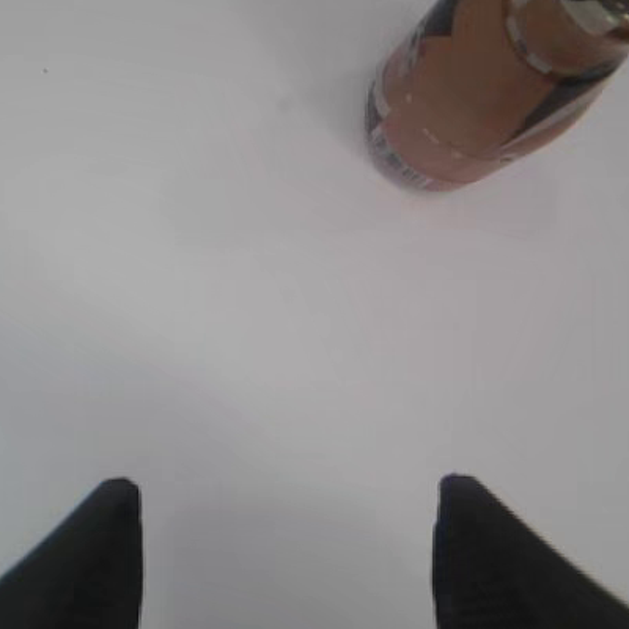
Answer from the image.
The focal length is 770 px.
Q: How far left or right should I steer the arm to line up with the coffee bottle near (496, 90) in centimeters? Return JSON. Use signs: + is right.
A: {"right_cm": 5.8}
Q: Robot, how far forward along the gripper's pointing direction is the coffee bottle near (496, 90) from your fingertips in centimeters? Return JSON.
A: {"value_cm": 12.3}
